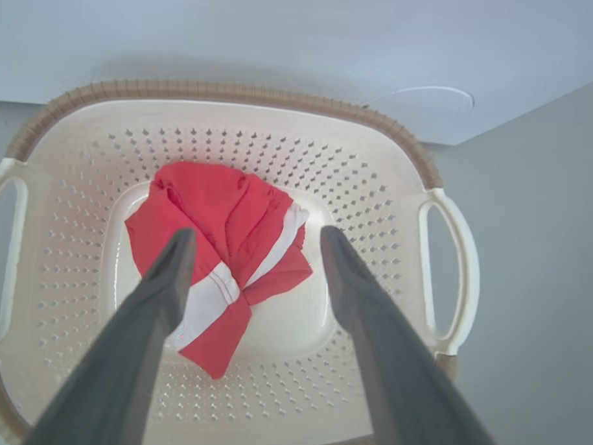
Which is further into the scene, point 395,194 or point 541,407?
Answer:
point 541,407
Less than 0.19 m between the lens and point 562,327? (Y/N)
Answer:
N
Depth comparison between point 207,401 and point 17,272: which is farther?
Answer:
point 207,401
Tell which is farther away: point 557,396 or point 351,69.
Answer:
point 557,396
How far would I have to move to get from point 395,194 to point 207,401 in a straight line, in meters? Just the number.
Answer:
0.229
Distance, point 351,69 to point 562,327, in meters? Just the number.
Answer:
0.460
